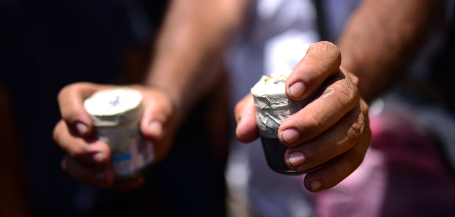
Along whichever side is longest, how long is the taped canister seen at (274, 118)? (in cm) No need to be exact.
7 centimeters

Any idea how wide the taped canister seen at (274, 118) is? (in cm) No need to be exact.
4 centimeters

